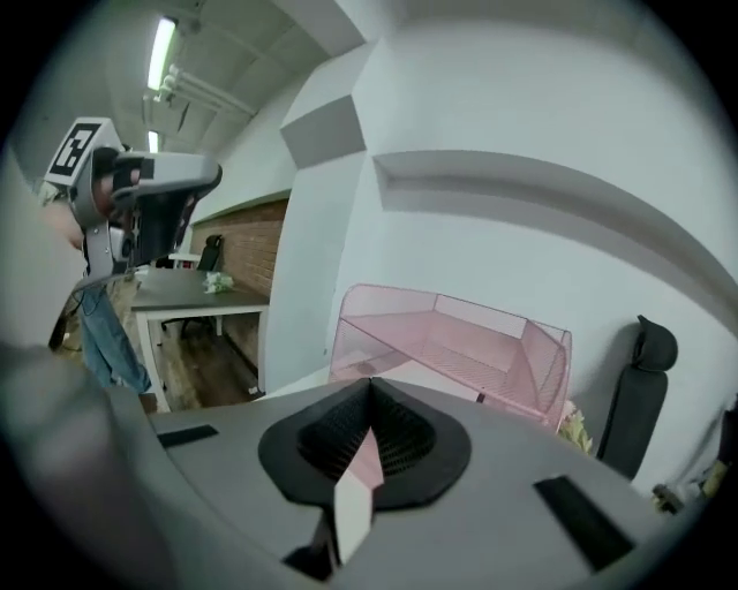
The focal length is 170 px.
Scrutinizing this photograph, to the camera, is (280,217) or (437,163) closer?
(437,163)

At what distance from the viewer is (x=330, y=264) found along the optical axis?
22.98 inches

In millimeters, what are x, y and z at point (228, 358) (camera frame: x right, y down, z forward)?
(-1367, 630, 1333)

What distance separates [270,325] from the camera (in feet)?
2.575

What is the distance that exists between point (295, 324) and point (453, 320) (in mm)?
589

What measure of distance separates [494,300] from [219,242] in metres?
2.687

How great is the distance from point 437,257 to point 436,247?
0.038m

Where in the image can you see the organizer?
(461,341)

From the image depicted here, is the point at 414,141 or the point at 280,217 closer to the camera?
the point at 414,141

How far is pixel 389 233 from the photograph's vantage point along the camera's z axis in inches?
26.74

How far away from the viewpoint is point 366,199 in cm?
58.9

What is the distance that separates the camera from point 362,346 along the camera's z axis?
251 millimetres

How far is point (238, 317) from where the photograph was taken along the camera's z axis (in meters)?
1.426

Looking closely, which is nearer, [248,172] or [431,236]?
[431,236]

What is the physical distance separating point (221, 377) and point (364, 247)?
1556 millimetres

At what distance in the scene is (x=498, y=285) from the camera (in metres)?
0.489

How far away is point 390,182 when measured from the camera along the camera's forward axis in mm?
672

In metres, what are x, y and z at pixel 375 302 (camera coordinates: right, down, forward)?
(0.006, 0.014, 0.263)
